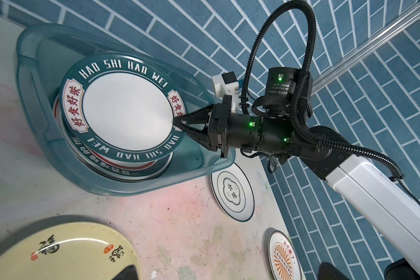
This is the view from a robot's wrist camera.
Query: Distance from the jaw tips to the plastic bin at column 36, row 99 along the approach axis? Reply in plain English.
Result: Measured along the approach axis, the fingertips are short of the plastic bin at column 36, row 99 by 14.4 cm.
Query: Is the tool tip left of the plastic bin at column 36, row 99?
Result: No.
